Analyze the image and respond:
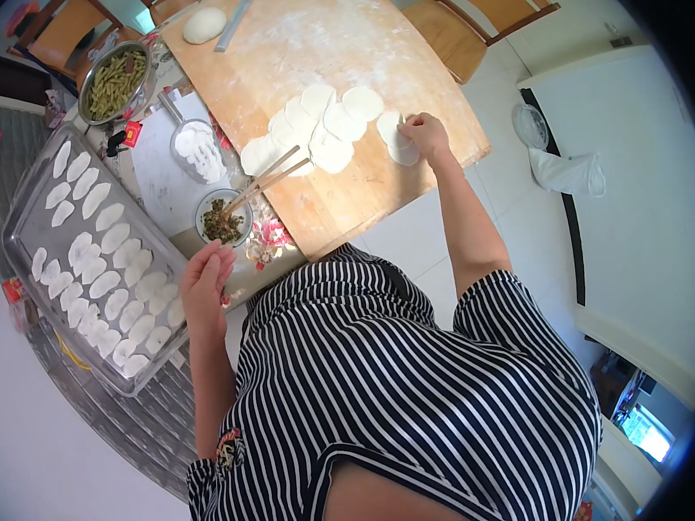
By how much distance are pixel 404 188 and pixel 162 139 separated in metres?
0.55

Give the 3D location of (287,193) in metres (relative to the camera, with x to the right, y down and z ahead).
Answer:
(-0.113, -0.131, 0.494)

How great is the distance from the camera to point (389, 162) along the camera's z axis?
52.1cm

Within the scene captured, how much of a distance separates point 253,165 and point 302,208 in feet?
0.42

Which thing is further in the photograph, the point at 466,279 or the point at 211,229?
the point at 211,229

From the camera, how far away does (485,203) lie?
1.50 metres

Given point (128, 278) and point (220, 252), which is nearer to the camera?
point (220, 252)

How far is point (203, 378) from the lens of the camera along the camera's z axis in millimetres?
297

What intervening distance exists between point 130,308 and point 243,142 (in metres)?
0.45

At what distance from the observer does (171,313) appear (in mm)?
498

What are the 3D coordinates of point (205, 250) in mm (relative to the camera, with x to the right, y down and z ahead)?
(-211, -16, 359)

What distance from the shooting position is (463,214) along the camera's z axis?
369 mm

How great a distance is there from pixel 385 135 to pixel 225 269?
402 mm

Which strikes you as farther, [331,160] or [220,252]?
[331,160]

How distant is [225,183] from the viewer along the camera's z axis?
1.654 feet

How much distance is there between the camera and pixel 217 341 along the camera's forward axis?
0.33 metres

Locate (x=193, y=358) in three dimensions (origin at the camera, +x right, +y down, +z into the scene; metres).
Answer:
(-0.206, 0.134, 0.301)

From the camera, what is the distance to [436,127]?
0.44 metres

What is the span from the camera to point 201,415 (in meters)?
0.29

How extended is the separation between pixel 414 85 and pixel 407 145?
15.6 cm

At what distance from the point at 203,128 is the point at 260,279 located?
354 millimetres
